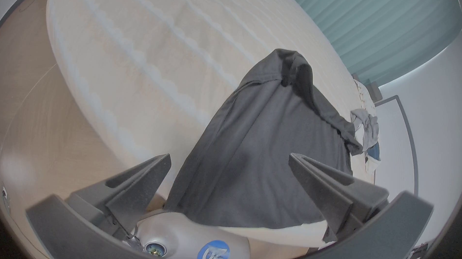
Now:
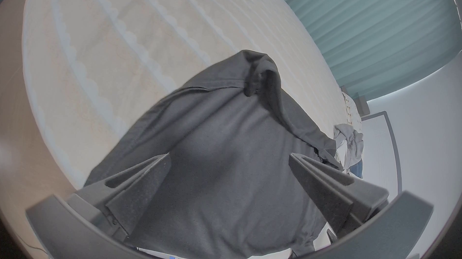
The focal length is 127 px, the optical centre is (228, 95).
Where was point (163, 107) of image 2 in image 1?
[234, 98]
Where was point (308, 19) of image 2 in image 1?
[313, 11]
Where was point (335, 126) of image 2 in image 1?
[351, 111]
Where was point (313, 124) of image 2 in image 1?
[333, 109]
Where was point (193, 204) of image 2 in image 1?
[264, 174]
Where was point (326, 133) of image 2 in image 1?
[345, 117]
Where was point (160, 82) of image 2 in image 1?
[226, 79]
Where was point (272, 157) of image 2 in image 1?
[308, 135]
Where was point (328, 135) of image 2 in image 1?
[347, 119]
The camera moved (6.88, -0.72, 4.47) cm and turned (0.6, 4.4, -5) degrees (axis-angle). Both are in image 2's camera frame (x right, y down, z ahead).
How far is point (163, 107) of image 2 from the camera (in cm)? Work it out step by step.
In image 1: (234, 98)
Lens distortion: too large to triangulate
Depth by eye: about 13.5 cm
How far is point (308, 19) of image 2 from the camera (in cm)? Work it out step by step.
In image 1: (313, 11)
Lens distortion: too large to triangulate
Depth by eye: about 113.1 cm
